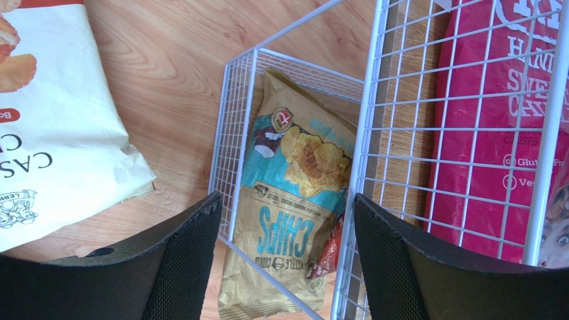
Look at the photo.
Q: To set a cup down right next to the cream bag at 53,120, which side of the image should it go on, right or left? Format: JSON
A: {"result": "left"}
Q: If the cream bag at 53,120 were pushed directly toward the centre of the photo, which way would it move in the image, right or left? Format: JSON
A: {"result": "right"}
